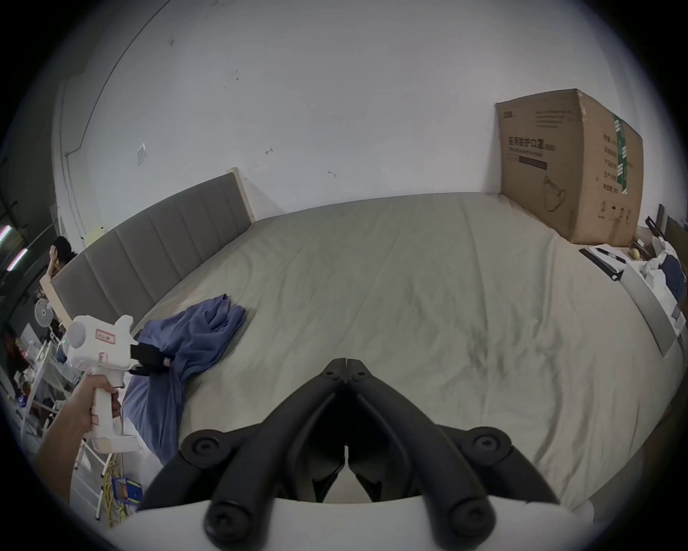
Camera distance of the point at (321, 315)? 36.9 cm.
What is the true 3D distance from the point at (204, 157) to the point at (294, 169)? 72.2 cm.
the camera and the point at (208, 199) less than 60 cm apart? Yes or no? No.
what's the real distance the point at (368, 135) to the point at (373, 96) 21.1 cm.
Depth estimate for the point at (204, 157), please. 104.2 cm.
